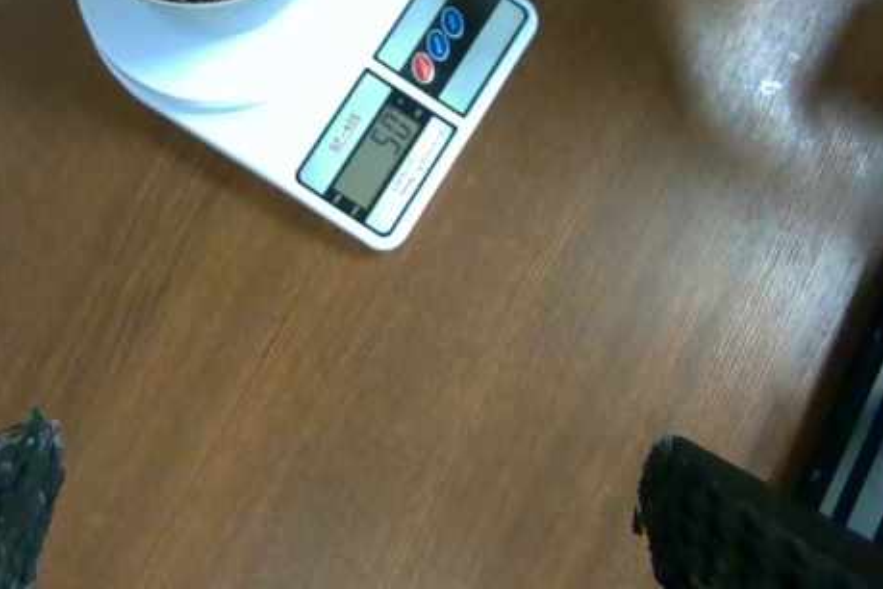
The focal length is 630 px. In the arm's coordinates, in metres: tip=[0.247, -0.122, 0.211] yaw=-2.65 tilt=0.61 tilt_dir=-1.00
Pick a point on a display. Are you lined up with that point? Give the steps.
Display: at (391, 135)
Going straight down, the gripper lands at: (381, 379)
Error right in the image ≈ 0.005 m
Error up in the image ≈ 0.121 m
Image right, in the arm's axes = (cos(yaw), sin(yaw)) = (cos(-2.65), sin(-2.65)) = (-0.882, -0.472)
Image up, in the arm's axes = (-sin(yaw), cos(yaw)) = (0.472, -0.882)
Move = error right * image right + error up * image up = 0.005 * (-0.882, -0.472) + 0.121 * (0.472, -0.882) = (0.053, -0.109) m
Target = tip + move = (0.247, -0.122) + (0.053, -0.109) = (0.300, -0.231) m
Length of the move = sqrt(0.053^2 + (-0.109)^2) = 0.121 m
Lined up (within 0.02 m)? 0.121 >= 0.02, so no
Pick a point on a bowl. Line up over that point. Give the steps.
Bowl: at (264, 4)
Going straight down, the gripper lands at: (381, 379)
Error right in the image ≈ -0.050 m
Error up in the image ≈ 0.162 m
Image right, in the arm's axes = (cos(yaw), sin(yaw)) = (cos(-2.65), sin(-2.65)) = (-0.882, -0.472)
Image up, in the arm's axes = (-sin(yaw), cos(yaw)) = (0.472, -0.882)
Move = error right * image right + error up * image up = -0.050 * (-0.882, -0.472) + 0.162 * (0.472, -0.882) = (0.121, -0.119) m
Target = tip + move = (0.247, -0.122) + (0.121, -0.119) = (0.368, -0.241) m
Length of the move = sqrt(0.121^2 + (-0.119)^2) = 0.170 m
Lined up already (within 0.02 m)? 0.170 >= 0.02, so no
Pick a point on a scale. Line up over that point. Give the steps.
Scale: at (335, 97)
Going straight down, the gripper lands at: (381, 379)
Error right in the image ≈ -0.023 m
Error up in the image ≈ 0.139 m
Image right, in the arm's axes = (cos(yaw), sin(yaw)) = (cos(-2.65), sin(-2.65)) = (-0.882, -0.472)
Image up, in the arm's axes = (-sin(yaw), cos(yaw)) = (0.472, -0.882)
Move = error right * image right + error up * image up = -0.023 * (-0.882, -0.472) + 0.139 * (0.472, -0.882) = (0.086, -0.112) m
Target = tip + move = (0.247, -0.122) + (0.086, -0.112) = (0.333, -0.234) m
Length of the move = sqrt(0.086^2 + (-0.112)^2) = 0.141 m
Lined up already (within 0.02 m)? 0.141 >= 0.02, so no
